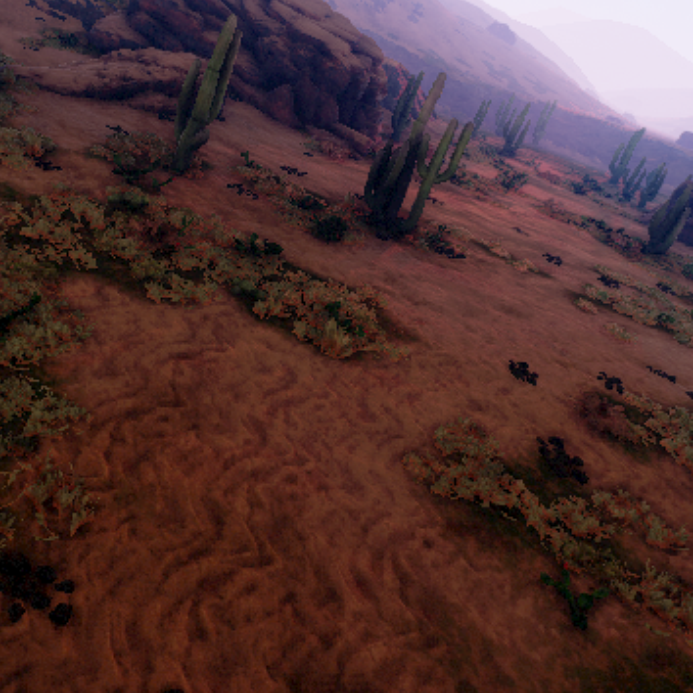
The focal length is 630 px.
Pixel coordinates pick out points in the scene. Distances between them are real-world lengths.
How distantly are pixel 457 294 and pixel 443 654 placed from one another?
873 centimetres

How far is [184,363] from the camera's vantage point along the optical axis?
721cm

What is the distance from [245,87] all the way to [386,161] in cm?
1068

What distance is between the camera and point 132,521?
16.7 feet

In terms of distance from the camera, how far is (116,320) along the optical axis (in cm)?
741

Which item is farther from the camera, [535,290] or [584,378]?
[535,290]

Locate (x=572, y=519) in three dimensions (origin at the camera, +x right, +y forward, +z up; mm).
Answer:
(2396, 7572, -1809)

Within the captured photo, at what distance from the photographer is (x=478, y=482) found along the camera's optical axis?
24.4ft

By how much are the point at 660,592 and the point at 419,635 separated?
2.86 metres

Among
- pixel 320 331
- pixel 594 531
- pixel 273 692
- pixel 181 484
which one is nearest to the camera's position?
pixel 273 692

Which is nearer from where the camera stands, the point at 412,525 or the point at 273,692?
the point at 273,692

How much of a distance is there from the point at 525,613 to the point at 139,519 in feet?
11.3

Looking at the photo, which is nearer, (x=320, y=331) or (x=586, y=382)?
(x=320, y=331)

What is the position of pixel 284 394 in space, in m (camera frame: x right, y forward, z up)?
(-0.76, 7.49, -0.52)

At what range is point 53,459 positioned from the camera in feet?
17.2

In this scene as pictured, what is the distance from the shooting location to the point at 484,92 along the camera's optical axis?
69.0 metres

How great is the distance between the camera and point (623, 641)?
20.7 feet

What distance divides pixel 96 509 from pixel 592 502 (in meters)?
5.81

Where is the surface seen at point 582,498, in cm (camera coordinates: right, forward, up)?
(271, 817, -170)

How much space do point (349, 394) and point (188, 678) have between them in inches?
167

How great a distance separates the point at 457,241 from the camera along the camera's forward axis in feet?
56.7

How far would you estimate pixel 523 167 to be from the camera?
4141cm

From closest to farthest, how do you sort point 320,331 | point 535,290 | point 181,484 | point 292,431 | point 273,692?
point 273,692 → point 181,484 → point 292,431 → point 320,331 → point 535,290
